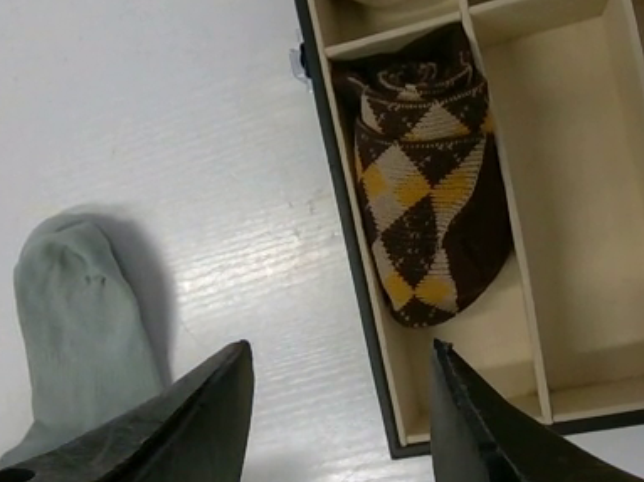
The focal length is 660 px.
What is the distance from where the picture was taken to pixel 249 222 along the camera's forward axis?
0.333m

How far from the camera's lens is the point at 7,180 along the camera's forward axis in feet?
1.232

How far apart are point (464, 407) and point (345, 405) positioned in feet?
0.738

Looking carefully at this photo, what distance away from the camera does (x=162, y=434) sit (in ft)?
0.302

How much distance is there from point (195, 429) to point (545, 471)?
0.172ft

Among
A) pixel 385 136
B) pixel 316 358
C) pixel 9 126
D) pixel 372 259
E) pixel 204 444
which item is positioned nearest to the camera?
pixel 204 444

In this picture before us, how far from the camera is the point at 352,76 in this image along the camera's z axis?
26.1 cm

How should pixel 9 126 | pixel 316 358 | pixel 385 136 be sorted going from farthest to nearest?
pixel 9 126
pixel 316 358
pixel 385 136

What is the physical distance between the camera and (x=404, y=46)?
0.268 metres

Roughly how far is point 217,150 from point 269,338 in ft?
0.321

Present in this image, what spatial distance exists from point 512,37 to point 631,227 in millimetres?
98

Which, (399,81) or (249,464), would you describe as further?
(249,464)

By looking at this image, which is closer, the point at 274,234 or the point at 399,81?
the point at 399,81

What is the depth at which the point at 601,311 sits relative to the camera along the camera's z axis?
28.0cm

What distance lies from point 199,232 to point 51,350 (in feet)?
0.344

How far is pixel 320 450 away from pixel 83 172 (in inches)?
7.57

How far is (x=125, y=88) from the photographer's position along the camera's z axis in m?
0.353

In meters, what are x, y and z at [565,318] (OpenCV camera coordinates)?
(0.107, 0.034, 0.284)

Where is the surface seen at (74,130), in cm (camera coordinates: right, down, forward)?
(-13.1, -5.9, 36.2)

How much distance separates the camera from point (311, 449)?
0.324 metres

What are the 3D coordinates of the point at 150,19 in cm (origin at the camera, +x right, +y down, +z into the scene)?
(-8.7, -11.3, 34.9)

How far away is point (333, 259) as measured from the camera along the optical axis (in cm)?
32.1

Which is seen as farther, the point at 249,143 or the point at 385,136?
the point at 249,143
